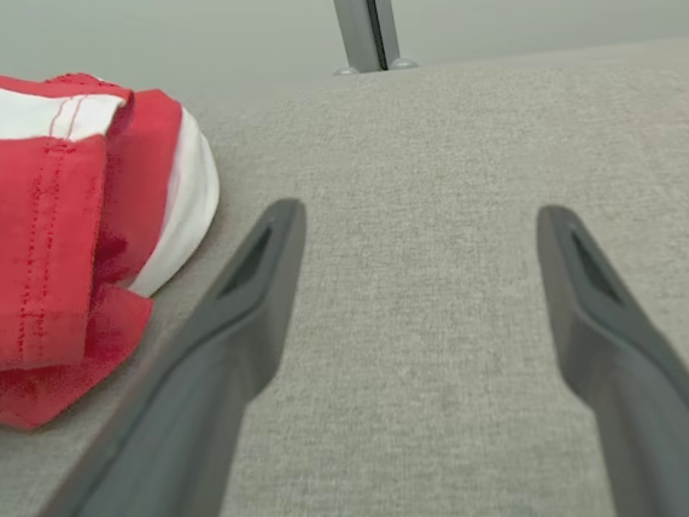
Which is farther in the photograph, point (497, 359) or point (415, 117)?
point (415, 117)

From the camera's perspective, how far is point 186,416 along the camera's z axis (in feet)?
0.234

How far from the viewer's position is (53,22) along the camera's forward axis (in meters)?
0.705

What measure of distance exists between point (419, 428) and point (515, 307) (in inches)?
2.13

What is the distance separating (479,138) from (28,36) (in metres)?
0.659

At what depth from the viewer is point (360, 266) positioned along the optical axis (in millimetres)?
234

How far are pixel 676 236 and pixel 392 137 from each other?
15.0 cm

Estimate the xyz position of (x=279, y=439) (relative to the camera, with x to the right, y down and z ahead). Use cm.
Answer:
(-1.9, 5.4, 18.9)

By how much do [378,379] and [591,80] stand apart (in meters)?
0.229

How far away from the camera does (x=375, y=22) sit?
2.123 ft

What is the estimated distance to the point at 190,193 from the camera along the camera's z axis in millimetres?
240

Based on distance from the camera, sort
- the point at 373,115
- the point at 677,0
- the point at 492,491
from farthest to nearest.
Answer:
the point at 677,0 → the point at 373,115 → the point at 492,491

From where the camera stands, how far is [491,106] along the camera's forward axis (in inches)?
12.23

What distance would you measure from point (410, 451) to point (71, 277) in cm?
11.3

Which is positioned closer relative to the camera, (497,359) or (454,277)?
(497,359)

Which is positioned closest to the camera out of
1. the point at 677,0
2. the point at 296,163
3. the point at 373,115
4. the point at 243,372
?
the point at 243,372

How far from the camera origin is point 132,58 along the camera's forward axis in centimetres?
72.0

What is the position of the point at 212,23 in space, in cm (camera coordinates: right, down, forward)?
(-15.1, -26.9, 66.9)

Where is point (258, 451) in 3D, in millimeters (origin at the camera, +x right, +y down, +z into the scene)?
(-25, 57, 188)

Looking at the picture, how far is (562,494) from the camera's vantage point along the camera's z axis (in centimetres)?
15.6

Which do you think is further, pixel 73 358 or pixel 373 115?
pixel 373 115

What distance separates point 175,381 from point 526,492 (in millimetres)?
118

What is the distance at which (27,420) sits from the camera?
20.5 cm
